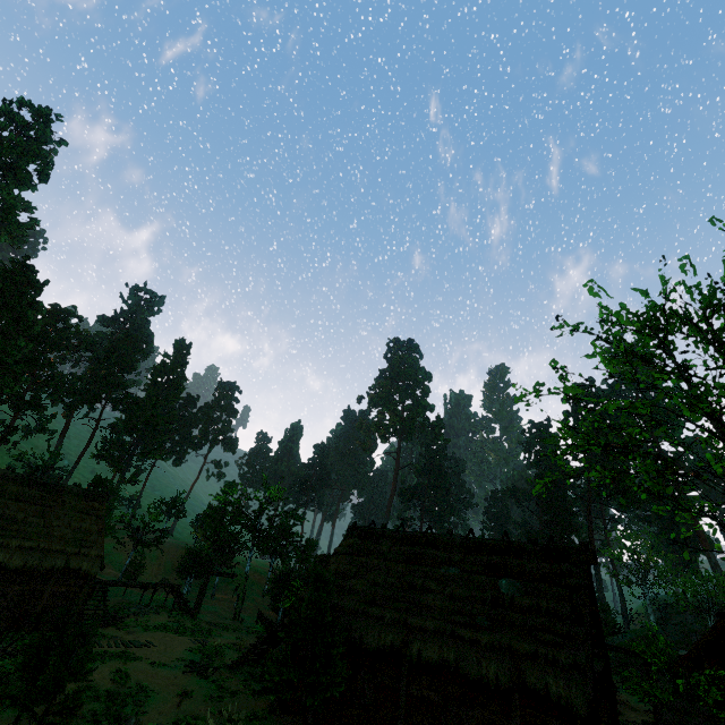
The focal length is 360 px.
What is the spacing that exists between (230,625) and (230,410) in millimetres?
47389

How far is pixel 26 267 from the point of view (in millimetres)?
44375

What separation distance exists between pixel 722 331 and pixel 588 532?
6542 cm

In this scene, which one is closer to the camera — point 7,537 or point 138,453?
point 7,537

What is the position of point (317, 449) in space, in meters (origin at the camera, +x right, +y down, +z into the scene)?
(-9.52, 18.44, 77.12)

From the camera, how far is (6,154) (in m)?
53.9

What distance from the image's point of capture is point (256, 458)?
7644cm

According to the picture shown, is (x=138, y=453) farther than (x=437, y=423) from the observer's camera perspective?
No

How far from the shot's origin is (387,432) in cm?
7362

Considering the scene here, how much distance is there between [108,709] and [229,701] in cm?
468

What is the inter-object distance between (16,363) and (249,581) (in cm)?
4350

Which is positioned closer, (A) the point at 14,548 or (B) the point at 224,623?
(A) the point at 14,548

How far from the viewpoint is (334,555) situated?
20.3 m

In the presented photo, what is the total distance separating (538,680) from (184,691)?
1507cm

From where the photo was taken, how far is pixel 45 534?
74.0ft

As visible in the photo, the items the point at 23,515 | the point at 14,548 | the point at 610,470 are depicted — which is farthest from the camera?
the point at 23,515

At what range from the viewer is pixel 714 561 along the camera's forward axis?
54.1 metres

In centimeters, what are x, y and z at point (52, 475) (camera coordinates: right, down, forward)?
(-4225, 1537, 4944)

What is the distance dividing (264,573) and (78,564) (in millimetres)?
42749

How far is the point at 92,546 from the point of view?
24.1m

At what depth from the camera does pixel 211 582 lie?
5122 cm

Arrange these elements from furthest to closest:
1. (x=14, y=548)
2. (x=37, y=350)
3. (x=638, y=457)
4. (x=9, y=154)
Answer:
(x=9, y=154) > (x=37, y=350) > (x=14, y=548) > (x=638, y=457)

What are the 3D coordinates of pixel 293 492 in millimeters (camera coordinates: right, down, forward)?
(-13932, 26366, 73688)
